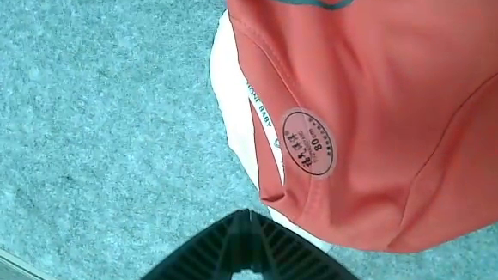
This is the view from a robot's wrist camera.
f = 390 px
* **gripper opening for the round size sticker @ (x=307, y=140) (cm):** 2.2
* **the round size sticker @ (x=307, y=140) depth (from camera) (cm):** 18.9
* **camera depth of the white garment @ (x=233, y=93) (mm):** 228
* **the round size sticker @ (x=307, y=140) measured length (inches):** 1.4
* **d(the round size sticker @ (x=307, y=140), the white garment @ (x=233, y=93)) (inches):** 2.5
